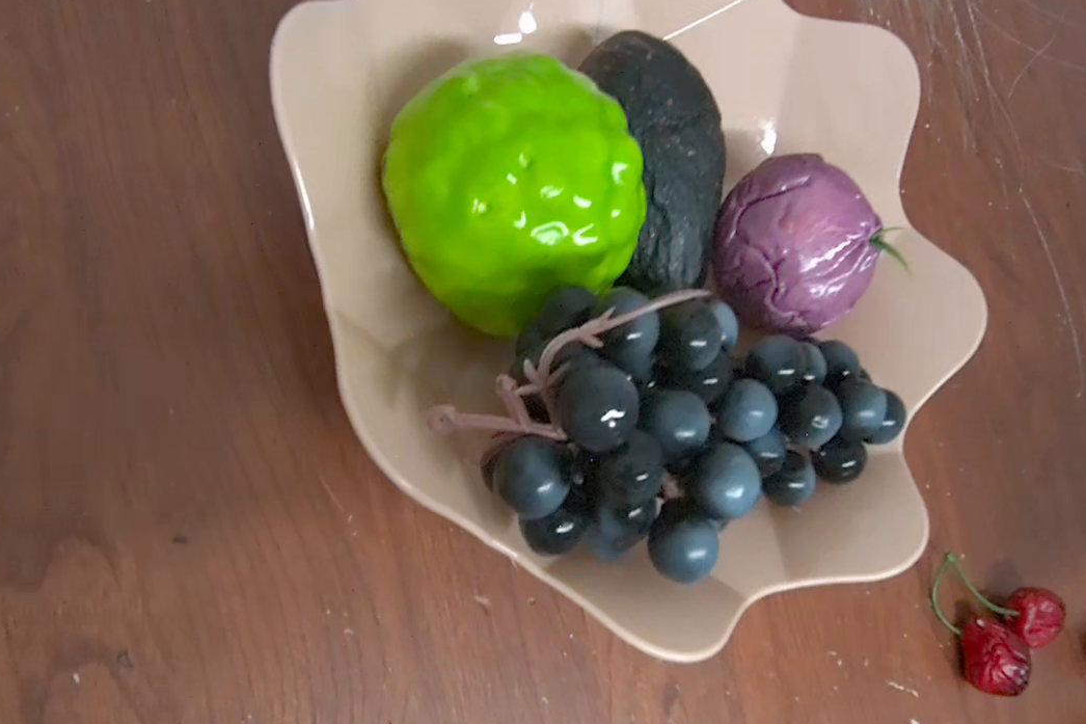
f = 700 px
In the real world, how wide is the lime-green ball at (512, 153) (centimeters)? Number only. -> 7.3
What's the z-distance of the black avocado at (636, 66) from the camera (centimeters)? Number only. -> 23.8
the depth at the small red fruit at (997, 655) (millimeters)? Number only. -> 315
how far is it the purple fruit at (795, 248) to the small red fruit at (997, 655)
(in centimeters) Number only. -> 20.6
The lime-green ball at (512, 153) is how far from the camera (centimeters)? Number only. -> 19.6
